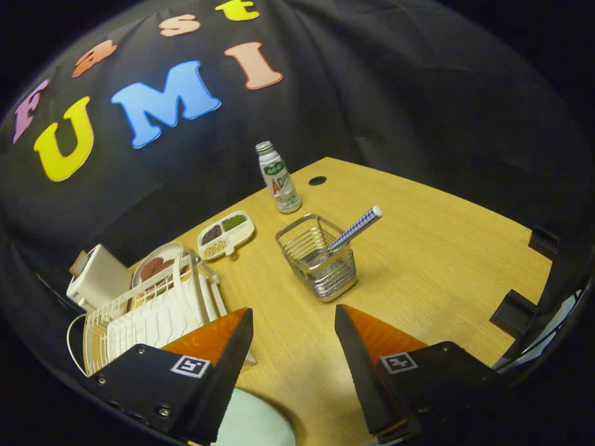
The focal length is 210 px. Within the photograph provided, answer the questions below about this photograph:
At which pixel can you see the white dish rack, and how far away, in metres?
[152,313], 0.342 metres

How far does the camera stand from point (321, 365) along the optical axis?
20.3cm

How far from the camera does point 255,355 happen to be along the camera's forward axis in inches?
9.35

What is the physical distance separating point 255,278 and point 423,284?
28.8 cm

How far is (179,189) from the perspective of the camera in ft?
2.245

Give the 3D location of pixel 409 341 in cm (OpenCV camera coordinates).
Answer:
(5.9, 7.0, 8.3)

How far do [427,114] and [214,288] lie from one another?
0.898 meters

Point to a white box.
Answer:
[97,280]

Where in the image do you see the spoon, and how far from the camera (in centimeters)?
(357, 228), 21.9 centimeters

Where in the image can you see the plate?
[253, 430]

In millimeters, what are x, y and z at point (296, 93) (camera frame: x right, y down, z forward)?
(-3, -641, 762)

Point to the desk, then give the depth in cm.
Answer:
(425, 270), 27.1 cm

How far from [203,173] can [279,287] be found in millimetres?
591

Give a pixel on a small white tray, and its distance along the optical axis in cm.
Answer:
[227, 235], 51.2 cm

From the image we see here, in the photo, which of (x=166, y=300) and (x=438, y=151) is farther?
(x=438, y=151)

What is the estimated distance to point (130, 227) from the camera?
24.19 inches

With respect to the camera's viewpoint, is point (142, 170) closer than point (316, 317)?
No

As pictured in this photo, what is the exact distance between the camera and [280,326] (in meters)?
0.275

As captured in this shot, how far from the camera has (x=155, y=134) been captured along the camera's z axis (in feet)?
1.856

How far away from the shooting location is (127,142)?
516 millimetres

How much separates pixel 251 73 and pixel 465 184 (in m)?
0.983

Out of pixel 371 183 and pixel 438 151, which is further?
pixel 438 151

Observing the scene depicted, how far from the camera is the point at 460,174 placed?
2.027 feet
